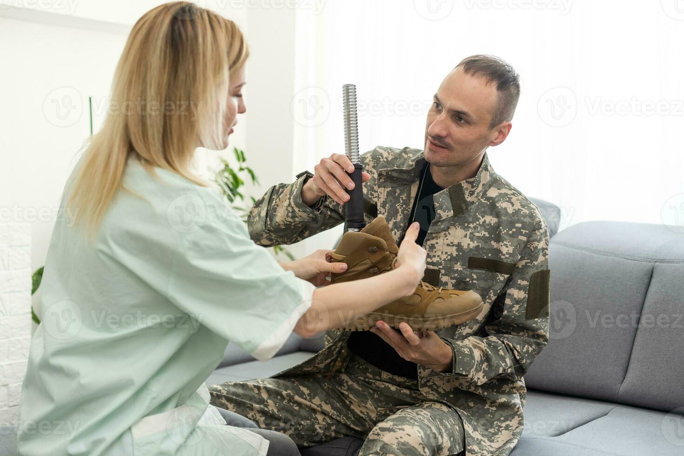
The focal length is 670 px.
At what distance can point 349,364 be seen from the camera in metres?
1.67

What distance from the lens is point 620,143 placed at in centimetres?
233

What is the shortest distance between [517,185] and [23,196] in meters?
2.05

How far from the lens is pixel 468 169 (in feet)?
5.36

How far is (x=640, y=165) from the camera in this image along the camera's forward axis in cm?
230

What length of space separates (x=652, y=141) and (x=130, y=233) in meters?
1.91

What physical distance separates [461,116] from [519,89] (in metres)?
0.19

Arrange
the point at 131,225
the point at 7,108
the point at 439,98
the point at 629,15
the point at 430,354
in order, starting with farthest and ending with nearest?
the point at 7,108 > the point at 629,15 > the point at 439,98 > the point at 430,354 > the point at 131,225

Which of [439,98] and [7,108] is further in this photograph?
[7,108]

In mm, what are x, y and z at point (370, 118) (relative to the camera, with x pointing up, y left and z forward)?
(493, -129, 3002)

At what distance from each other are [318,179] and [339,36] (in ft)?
5.85

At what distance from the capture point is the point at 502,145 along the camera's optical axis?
8.55ft

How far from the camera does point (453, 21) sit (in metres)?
2.73

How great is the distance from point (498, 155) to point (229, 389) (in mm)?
1501

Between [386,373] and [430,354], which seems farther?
[386,373]

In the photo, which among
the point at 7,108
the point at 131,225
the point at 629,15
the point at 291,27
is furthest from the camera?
the point at 291,27

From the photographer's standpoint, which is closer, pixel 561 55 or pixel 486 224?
pixel 486 224

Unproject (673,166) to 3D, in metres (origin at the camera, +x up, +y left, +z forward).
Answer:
(0.20, -1.11, 2.22)

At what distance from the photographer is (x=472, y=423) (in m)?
1.47

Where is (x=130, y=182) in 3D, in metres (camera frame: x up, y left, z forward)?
(0.07, 0.31, 0.99)

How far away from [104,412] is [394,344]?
60 centimetres

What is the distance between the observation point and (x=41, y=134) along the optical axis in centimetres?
285

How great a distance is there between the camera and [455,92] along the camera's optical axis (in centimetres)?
158
